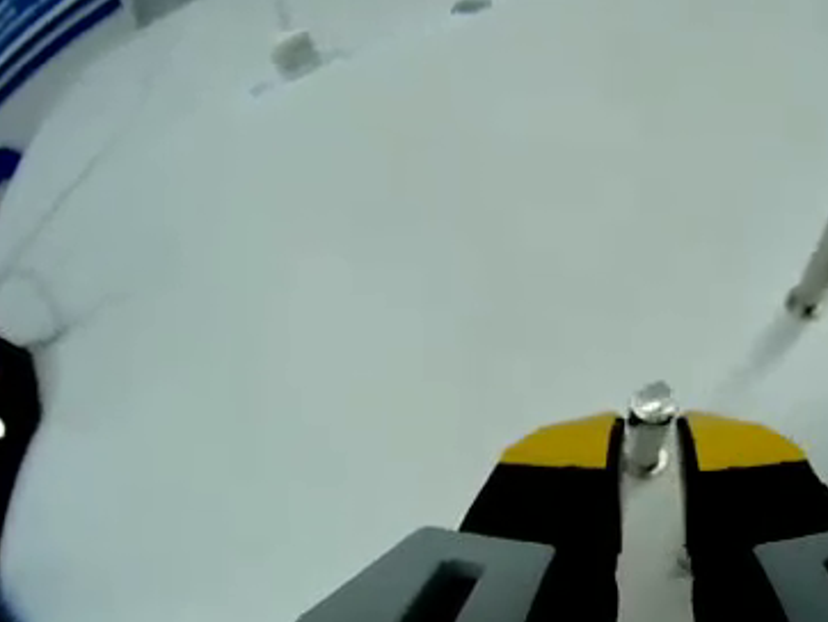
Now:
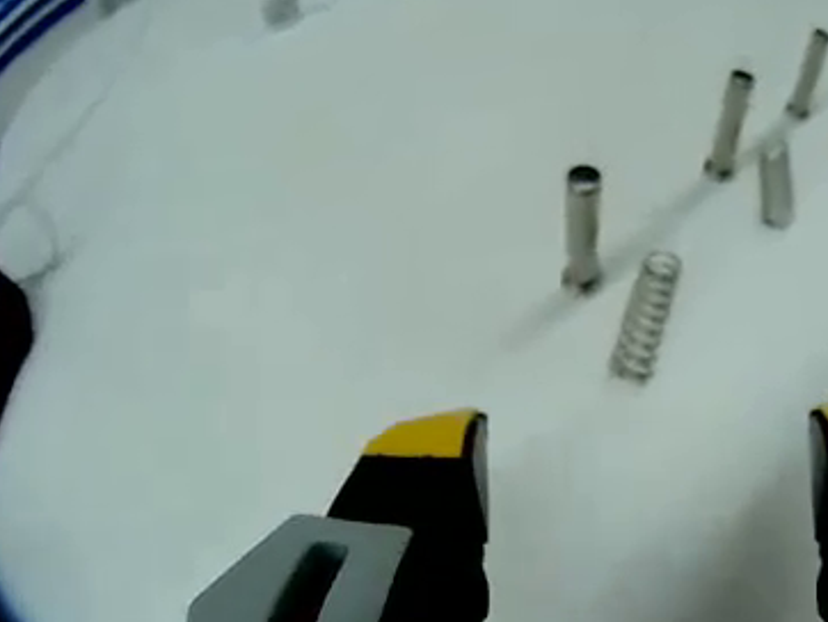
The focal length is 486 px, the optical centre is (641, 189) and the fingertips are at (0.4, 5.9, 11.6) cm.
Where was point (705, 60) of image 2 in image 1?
[773, 107]
